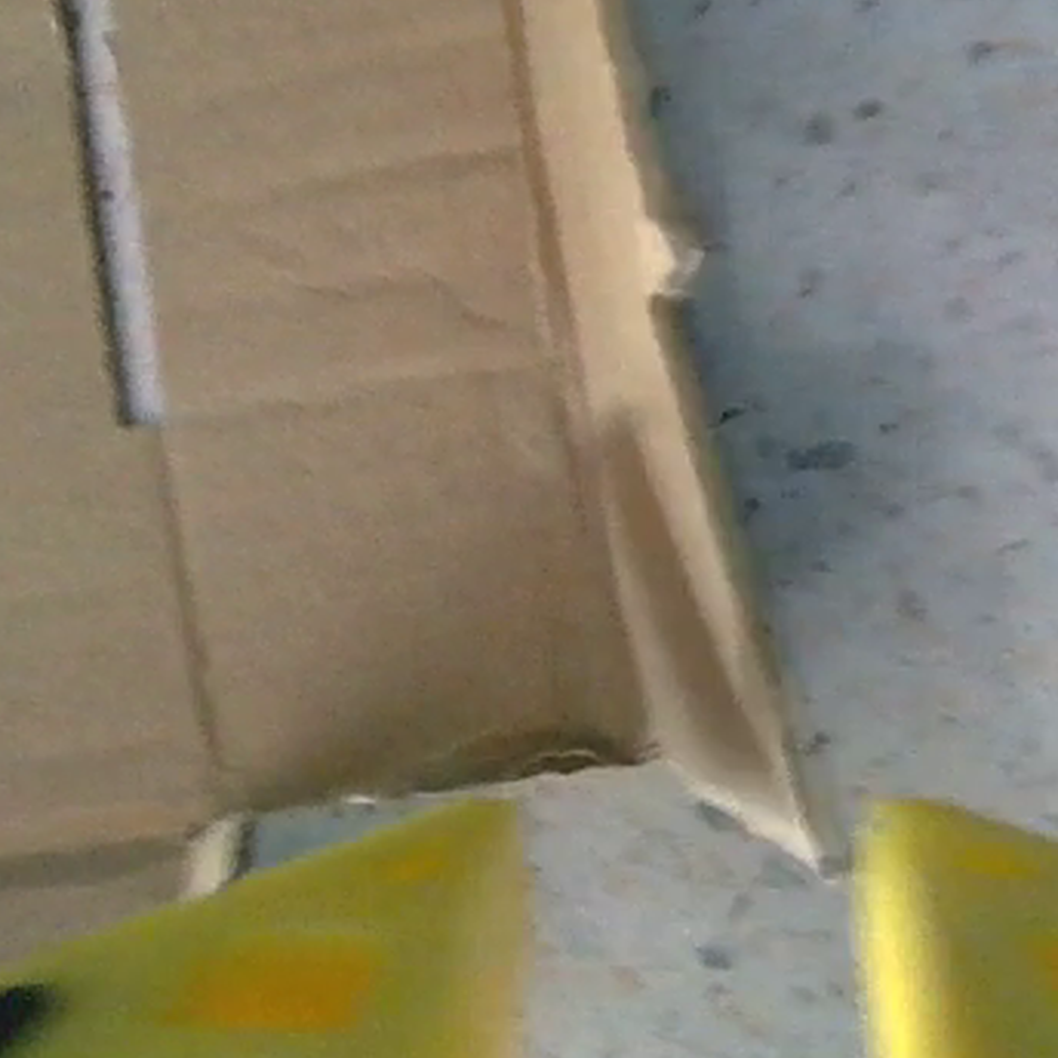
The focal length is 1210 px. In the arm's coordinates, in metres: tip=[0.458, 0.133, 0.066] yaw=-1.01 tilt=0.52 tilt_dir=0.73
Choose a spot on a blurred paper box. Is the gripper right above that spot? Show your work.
Blurred paper box: at (302, 432)
Spot straight below the gripper: (730, 724)
Error right in the picture ≈ -0.053 m
Error up in the picture ≈ 0.036 m
Picture right, in the arm's axes = (cos(yaw), sin(yaw)) = (cos(-1.01), sin(-1.01)) = (0.532, -0.847)
Picture up, in the arm's axes = (-sin(yaw), cos(yaw)) = (0.847, 0.532)
Move = error right × picture right + error up × picture up = -0.053 × (0.532, -0.847) + 0.036 × (0.847, 0.532) = (0.002, 0.064) m
Target = tip + move = (0.458, 0.133) + (0.002, 0.064) = (0.460, 0.197) m
Length of the move = √(0.002² + 0.064²) = 0.064 m
Lined up (within 0.02 m)? 0.064 ≥ 0.02, so no
